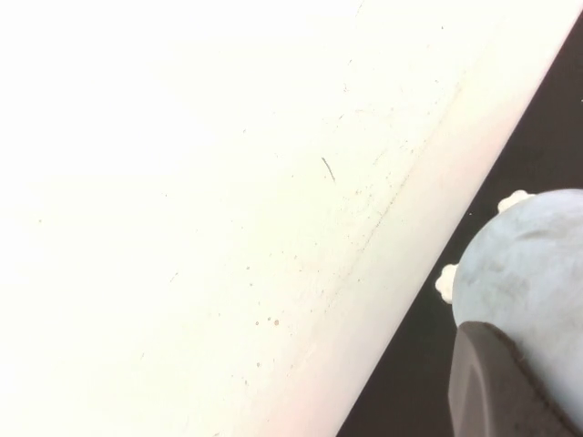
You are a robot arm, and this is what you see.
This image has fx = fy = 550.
<question>How far off is the point at column 275, row 100 from the point at column 112, row 334, in inches? Digits only.</question>
<answer>8.6</answer>
<question>Find the distance between the point at column 41, row 164 and the camera. In inches, please. Digits only.</question>
<answer>14.1</answer>
<question>Which of these two is further from the camera: the point at column 281, row 257, the point at column 157, row 94?</question>
<answer>point at column 281, row 257</answer>
<question>Guess how far the point at column 112, row 334 is from the lens. In inches, please. Digits only.</question>
<answer>16.0</answer>
<question>Of the point at column 275, row 100 and the point at column 25, row 368, is the latter farther from the camera? Write 1 for yes and 0 for no.</question>
<answer>0</answer>
